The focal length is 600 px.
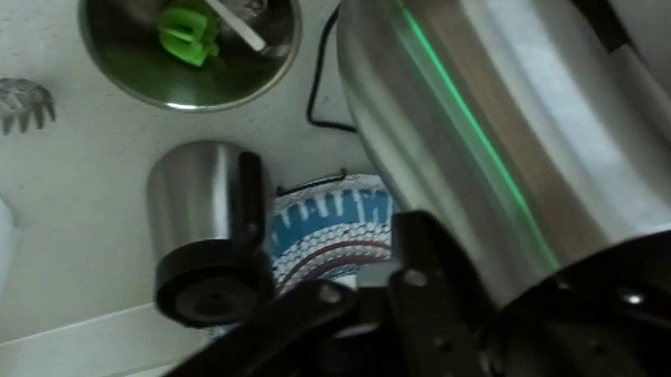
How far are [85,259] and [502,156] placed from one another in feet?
2.699

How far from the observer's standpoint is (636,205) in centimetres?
12.1

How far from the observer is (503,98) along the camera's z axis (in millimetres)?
140

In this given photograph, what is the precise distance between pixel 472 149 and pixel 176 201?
567 millimetres

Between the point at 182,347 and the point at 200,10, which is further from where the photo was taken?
the point at 182,347

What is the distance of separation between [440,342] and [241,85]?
46.7cm

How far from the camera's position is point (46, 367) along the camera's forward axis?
96.1cm

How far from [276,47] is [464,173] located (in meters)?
0.409

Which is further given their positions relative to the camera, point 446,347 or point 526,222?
point 526,222

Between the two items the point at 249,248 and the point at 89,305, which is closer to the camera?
the point at 249,248

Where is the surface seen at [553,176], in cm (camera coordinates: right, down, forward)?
(4.6, -0.3, 12.8)

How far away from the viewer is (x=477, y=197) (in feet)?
0.448

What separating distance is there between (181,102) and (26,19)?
17.4 cm

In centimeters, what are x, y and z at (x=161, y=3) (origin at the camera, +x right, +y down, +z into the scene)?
(-15.6, -16.5, 53.6)

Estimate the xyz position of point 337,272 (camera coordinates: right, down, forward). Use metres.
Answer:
(0.002, 0.106, 0.763)

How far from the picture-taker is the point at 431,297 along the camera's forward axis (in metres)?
0.121

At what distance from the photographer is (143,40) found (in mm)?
540

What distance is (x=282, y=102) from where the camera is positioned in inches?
27.24

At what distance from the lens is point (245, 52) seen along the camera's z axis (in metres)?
0.552

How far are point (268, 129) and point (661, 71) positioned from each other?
0.499m

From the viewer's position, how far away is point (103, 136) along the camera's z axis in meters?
0.681

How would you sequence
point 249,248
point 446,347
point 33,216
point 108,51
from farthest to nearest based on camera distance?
point 33,216 → point 249,248 → point 108,51 → point 446,347

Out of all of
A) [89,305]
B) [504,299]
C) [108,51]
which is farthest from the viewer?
[89,305]
